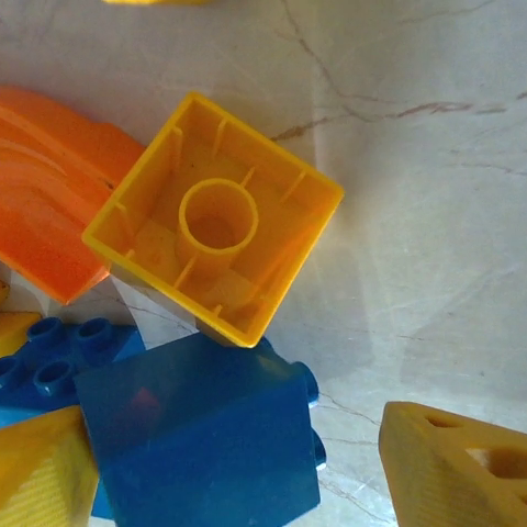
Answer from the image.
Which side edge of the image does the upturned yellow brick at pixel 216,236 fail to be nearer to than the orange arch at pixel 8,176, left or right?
Left.
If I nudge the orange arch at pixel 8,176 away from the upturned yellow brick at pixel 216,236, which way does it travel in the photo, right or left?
Left.
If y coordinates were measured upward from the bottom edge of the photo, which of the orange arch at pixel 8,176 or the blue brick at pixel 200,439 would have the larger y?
The orange arch.
